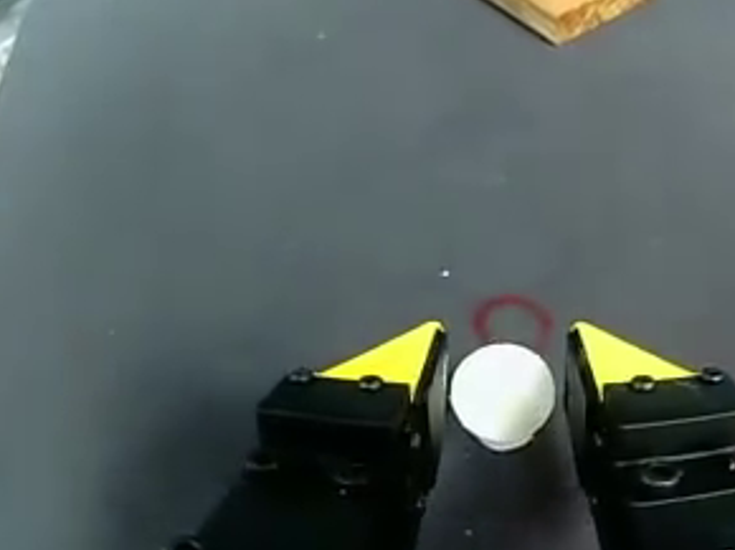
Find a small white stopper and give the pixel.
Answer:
(500, 399)

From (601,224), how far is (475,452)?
0.077 m

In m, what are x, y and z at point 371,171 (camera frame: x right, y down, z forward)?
(0.001, -0.036, 0.184)

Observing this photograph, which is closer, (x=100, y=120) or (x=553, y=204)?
(x=553, y=204)

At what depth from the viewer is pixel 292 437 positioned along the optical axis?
0.085 meters

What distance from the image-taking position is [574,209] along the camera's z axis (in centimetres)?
15.3

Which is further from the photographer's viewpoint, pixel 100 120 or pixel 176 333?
pixel 100 120

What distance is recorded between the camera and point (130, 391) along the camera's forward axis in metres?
0.164

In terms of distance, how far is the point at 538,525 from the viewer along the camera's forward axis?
11.4 centimetres

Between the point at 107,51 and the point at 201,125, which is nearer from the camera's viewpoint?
the point at 201,125

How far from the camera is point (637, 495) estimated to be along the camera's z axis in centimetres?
6.5

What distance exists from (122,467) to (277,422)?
0.101 meters

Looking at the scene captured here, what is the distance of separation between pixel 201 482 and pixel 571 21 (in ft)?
0.697

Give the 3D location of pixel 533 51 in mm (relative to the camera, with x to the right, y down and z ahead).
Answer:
(66, -90, 194)

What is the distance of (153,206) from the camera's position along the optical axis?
0.204 metres

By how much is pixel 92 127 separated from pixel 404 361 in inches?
9.01

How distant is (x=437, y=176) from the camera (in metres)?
0.175

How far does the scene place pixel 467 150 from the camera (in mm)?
177
